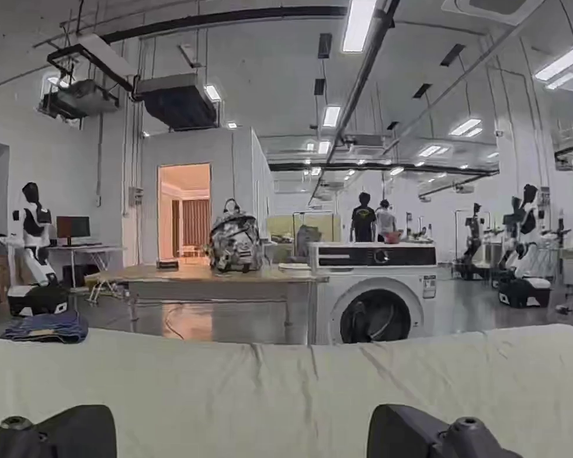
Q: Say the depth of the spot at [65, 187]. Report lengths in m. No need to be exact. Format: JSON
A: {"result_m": 5.0}
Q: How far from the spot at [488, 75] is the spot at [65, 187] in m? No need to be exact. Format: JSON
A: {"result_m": 8.9}
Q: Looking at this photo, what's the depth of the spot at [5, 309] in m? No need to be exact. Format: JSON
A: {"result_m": 3.1}
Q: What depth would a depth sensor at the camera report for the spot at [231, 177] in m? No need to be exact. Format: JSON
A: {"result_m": 6.5}
